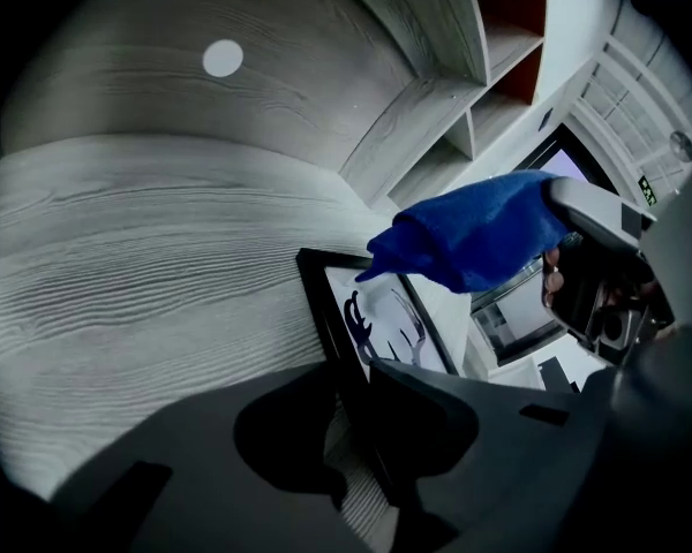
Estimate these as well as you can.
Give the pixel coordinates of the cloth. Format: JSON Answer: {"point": [476, 230]}
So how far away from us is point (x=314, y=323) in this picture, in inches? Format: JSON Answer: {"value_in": 4.8}
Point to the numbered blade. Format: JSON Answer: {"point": null}
